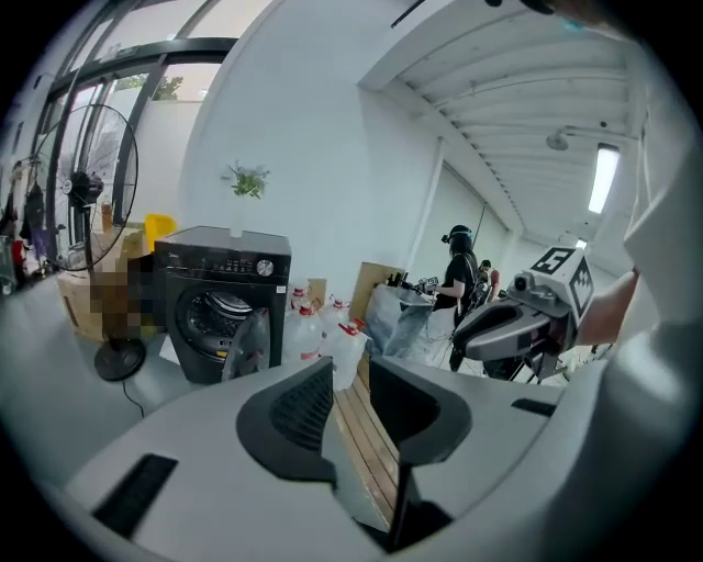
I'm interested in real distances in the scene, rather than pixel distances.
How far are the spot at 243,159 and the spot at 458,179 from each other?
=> About 279 centimetres.
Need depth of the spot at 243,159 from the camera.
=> About 95 centimetres.
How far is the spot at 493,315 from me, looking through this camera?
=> About 17 centimetres.
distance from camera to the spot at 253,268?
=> About 61 centimetres.
